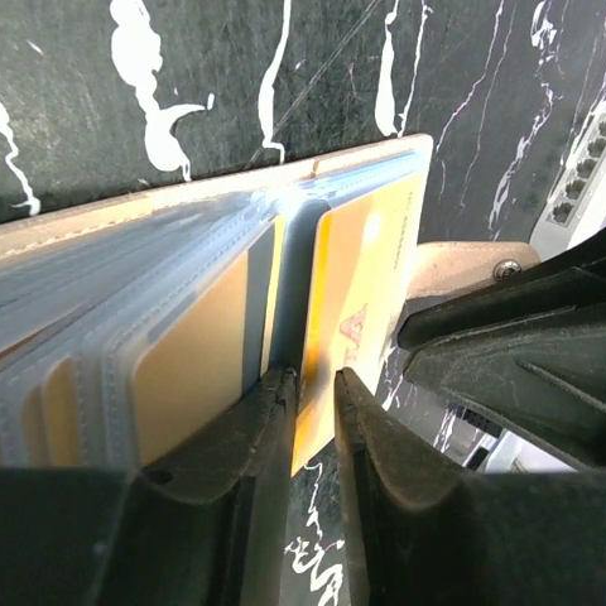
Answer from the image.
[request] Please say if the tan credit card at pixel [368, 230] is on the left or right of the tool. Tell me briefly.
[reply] Right.
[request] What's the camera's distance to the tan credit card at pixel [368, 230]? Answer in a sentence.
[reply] I'd say 0.147 m.
